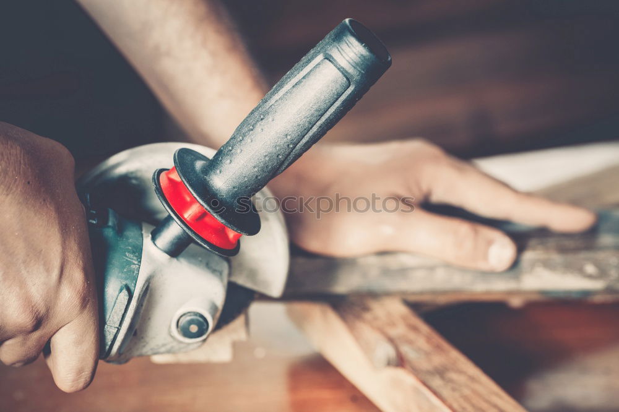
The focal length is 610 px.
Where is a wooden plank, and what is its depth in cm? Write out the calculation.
Position in the image: (397, 357)
Edge pixels: (289, 305), (521, 409)
Size in pixels = √((521 - 289)² + (409 - 305)²) = 254 px
Physical size ≈ 13.4 cm
Distance from the camera = focal length × physical size / size in pixels = 610 × 13.4 / 254 = 32.2 cm
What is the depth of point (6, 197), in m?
0.24
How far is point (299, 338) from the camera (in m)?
0.41
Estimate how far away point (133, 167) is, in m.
0.28
